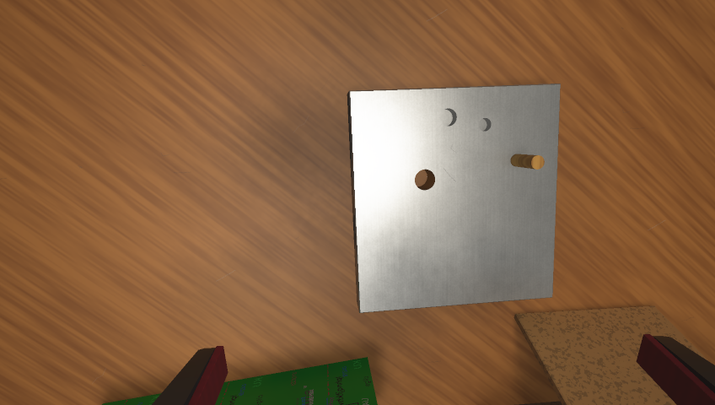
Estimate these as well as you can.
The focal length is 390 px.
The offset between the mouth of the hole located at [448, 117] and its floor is 0.006 m.
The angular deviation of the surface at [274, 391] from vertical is 0°.
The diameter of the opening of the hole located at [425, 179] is 0.010 m.
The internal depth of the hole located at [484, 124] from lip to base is 0.005 m.
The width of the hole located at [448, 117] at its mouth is 0.008 m.
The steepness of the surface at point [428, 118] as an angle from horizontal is 0°.
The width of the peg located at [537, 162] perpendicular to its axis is 0.006 m.
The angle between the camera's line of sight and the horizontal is 80°.
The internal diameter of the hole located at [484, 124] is 0.006 m.
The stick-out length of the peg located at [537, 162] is 0.018 m.
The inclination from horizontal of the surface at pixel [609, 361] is 68°.
